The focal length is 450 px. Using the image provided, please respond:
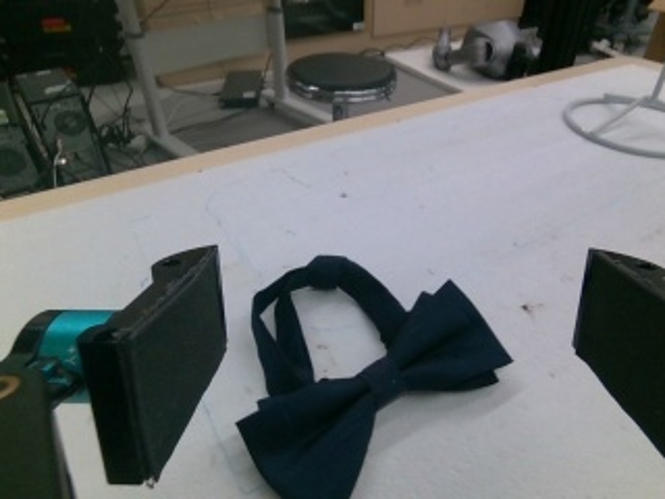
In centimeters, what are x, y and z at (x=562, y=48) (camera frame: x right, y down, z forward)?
(70.0, -61.1, 133.1)

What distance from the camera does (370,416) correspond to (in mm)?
184

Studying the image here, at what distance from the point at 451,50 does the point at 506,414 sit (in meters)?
2.574

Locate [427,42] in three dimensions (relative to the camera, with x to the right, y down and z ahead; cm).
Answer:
(62.3, -135.5, 292.0)

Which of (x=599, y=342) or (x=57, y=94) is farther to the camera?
(x=57, y=94)

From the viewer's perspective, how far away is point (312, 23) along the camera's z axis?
2.547 metres

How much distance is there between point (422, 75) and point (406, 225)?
2.347 m

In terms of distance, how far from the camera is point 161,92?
2317mm

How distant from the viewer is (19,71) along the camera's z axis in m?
2.129

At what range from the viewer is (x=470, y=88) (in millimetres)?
2223

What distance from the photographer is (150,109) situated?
165.0 cm

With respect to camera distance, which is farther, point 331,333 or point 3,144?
point 3,144

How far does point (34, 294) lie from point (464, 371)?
0.783 ft

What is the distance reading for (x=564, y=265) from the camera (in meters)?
0.272

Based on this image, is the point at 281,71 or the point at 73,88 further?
the point at 281,71

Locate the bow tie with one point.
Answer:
(373, 400)

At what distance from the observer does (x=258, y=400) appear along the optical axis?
187 mm

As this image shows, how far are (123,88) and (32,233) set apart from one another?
2.238 meters
